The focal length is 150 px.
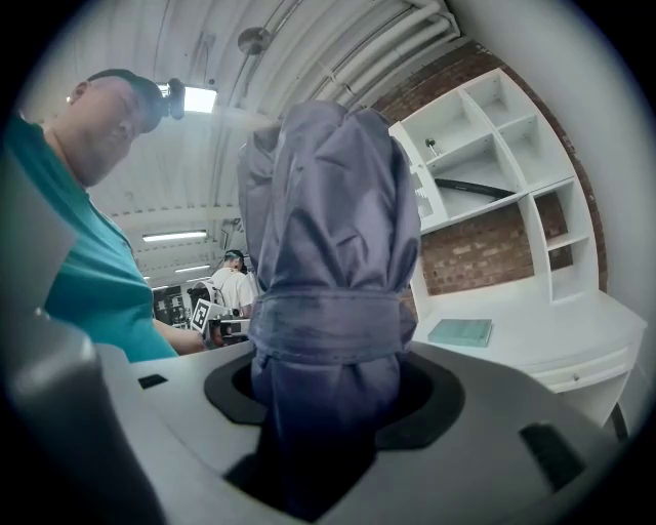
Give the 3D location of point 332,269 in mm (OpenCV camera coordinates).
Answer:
(1, 4, 72)

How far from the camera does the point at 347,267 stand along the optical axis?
0.242ft

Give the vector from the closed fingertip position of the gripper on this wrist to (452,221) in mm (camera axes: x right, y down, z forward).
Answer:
(660, -265, 587)

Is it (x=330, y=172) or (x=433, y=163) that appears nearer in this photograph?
(x=330, y=172)

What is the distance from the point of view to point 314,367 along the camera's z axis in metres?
0.061

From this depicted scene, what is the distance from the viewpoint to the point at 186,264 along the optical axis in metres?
3.392

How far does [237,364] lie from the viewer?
0.062 m

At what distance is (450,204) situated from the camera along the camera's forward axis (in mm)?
777

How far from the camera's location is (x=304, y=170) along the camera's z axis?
0.239ft

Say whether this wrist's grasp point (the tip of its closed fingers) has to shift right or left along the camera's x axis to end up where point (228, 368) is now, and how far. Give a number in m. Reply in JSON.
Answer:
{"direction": "left", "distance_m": 0.042}

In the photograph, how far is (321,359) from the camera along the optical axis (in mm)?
62

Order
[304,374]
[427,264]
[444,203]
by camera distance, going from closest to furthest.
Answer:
[304,374] < [444,203] < [427,264]

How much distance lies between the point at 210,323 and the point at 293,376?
1.081 ft

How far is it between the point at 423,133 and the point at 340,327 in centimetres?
116.0

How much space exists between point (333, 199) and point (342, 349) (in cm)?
7.3

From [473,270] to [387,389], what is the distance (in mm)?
1132

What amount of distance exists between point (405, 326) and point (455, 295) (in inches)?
41.95

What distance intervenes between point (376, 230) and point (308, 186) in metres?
0.042

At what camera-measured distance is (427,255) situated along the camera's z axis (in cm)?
99.3

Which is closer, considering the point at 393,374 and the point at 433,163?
the point at 393,374

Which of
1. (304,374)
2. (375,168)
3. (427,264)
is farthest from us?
(427,264)

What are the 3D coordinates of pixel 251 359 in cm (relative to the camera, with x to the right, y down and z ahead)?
(-4.2, 5.2, 6.9)

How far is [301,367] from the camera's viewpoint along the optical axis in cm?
6.1

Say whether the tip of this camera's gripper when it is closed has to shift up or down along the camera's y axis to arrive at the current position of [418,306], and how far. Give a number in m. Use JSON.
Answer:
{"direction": "down", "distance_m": 0.206}

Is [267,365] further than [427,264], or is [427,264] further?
[427,264]

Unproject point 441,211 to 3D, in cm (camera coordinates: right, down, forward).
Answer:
(53.5, -24.1, 64.0)

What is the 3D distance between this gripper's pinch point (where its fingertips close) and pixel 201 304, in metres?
0.363
